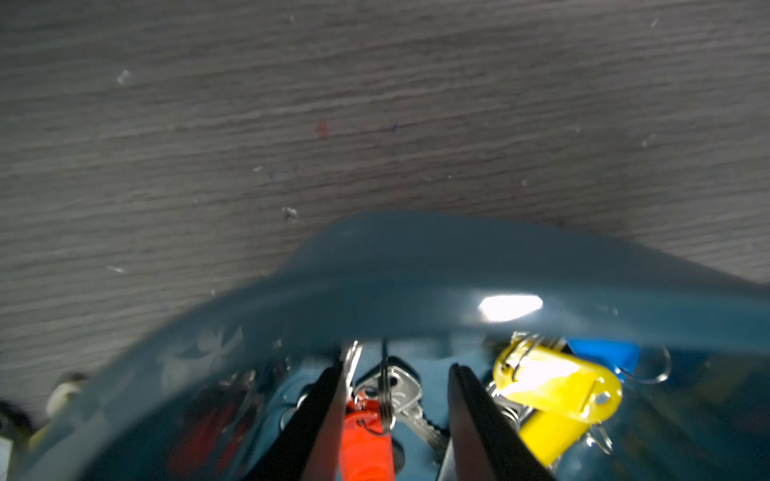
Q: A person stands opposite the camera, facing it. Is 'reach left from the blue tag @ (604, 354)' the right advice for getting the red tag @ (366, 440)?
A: No.
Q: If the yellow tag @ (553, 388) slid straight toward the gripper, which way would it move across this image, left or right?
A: Left.
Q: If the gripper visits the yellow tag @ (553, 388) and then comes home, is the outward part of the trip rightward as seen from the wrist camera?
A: Yes.
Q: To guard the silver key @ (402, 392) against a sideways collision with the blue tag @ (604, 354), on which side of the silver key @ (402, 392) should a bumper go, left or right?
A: Right.
